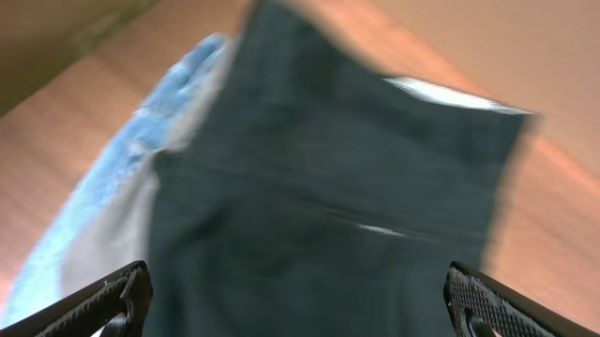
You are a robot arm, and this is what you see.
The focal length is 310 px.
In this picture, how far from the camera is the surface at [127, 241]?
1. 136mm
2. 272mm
2. 272mm
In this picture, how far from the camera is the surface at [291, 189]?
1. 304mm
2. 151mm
1. 304mm
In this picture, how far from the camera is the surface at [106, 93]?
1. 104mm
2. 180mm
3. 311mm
3. 311mm
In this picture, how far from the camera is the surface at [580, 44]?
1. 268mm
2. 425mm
1. 268mm
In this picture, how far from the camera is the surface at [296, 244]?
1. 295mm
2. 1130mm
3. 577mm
1. 295mm
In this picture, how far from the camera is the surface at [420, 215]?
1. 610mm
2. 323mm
2. 323mm
